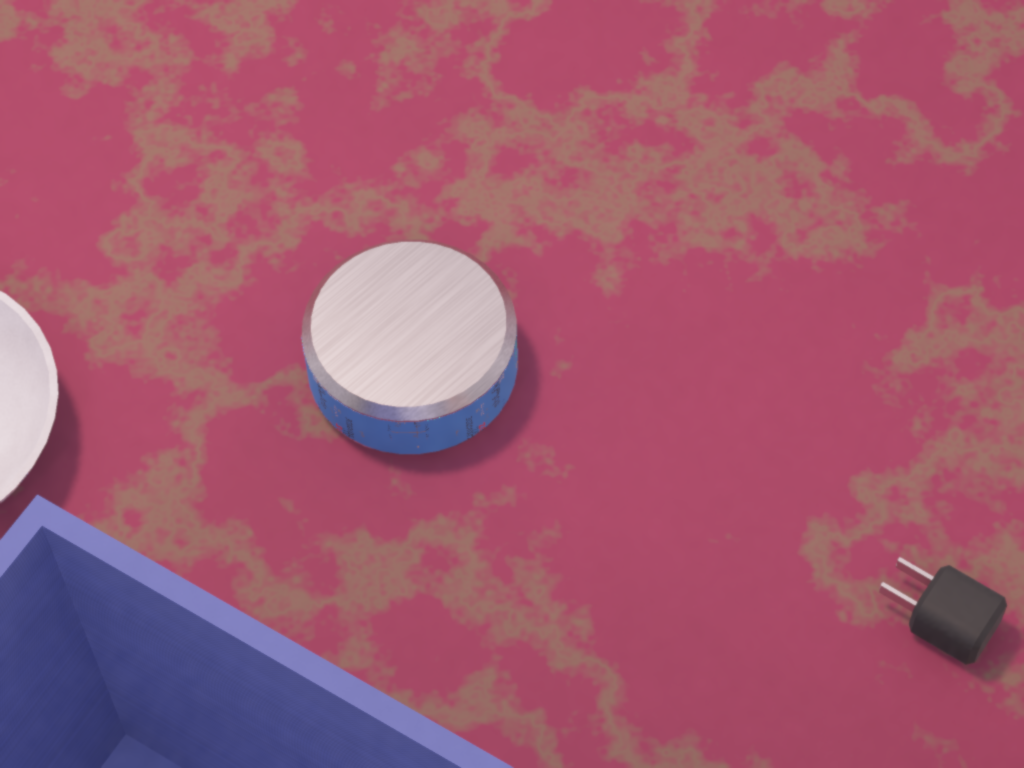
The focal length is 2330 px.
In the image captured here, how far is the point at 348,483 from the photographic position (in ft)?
3.012

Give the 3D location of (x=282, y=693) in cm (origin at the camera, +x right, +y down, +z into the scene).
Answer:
(-7.1, 9.5, 71.6)

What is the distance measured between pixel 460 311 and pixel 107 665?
20.8 centimetres

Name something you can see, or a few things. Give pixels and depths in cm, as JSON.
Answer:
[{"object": "charger", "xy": [951, 610], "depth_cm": 86.1}]

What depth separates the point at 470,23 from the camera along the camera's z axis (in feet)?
3.404

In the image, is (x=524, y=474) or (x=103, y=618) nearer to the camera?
(x=103, y=618)

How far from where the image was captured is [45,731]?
794 millimetres

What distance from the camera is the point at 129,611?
0.738m

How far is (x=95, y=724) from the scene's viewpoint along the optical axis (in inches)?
32.71

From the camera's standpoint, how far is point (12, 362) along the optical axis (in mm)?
932

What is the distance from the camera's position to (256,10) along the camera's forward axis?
3.422 feet

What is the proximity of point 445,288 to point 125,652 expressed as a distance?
219 mm

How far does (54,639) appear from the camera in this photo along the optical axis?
76.6cm

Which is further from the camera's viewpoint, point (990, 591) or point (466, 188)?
point (466, 188)

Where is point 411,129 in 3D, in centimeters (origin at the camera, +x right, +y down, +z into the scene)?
(-4.4, -11.0, 100.7)

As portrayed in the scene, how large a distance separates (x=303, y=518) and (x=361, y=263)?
4.13 inches

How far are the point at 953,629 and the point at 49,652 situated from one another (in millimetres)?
329
